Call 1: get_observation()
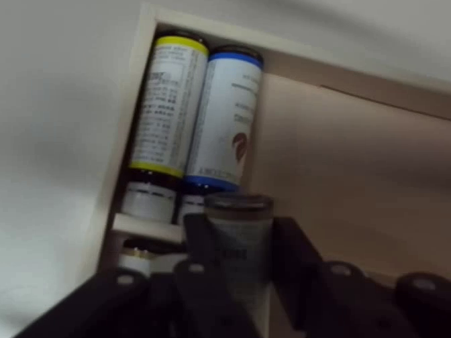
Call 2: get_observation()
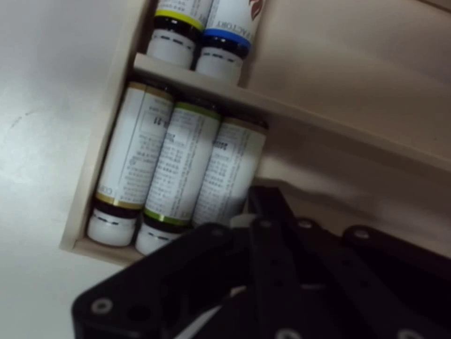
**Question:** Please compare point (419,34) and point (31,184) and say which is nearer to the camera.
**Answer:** point (31,184)

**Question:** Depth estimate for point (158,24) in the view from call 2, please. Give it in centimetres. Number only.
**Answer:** 14.6

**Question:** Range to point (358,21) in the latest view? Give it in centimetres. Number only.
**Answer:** 18.6

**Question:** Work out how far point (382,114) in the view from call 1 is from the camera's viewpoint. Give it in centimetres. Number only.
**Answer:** 24.6

